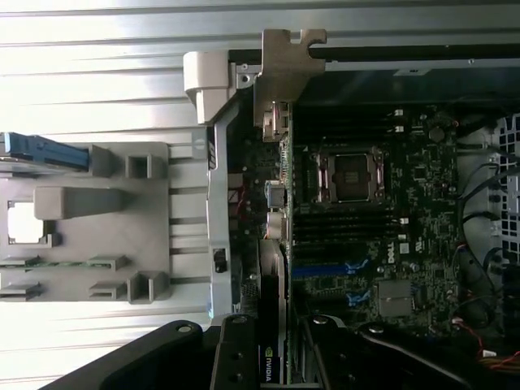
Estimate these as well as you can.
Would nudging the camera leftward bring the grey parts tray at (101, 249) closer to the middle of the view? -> Yes
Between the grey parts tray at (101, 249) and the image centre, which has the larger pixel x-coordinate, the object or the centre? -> The centre
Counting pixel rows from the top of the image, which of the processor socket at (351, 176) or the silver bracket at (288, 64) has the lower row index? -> The silver bracket
